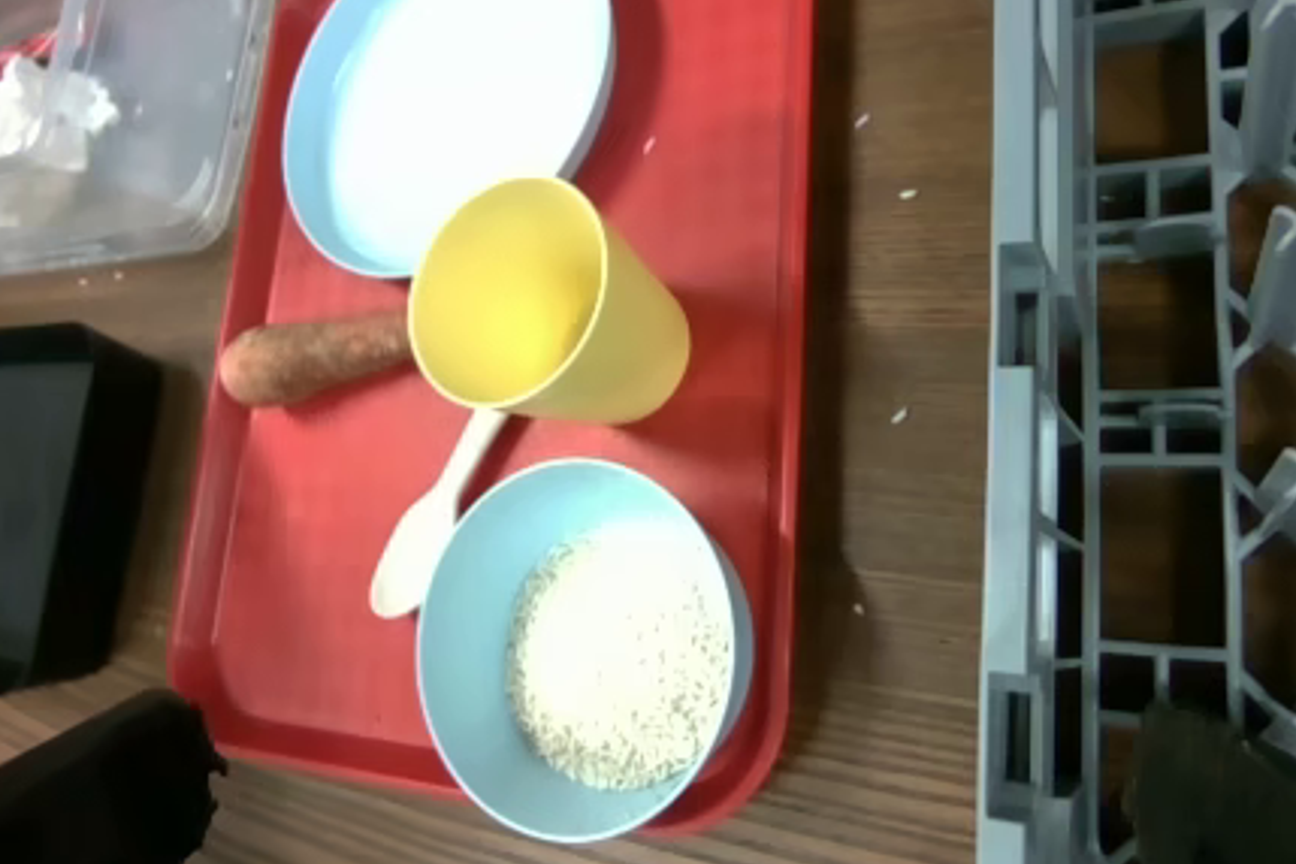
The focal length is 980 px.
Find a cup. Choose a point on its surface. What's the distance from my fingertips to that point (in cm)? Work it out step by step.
Where the fingertips would meet: at (661, 741), depth ≈ 9.5 cm
Cup: at (542, 318), depth ≈ 35.5 cm
Forward = object depth − fingertip depth = 35.5 − 9.5 = 26.0 cm
Right of the fingertips ≈ -4.4 cm
Down from the fingertips ≈ -5.8 cm
Straight-line distance = √(forward² + right² + down²) = √(26.0² + (-4.4)² + (-5.8)²) = 27.0 cm
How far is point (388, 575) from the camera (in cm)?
39.9
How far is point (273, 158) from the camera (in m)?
0.502
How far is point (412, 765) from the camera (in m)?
0.373
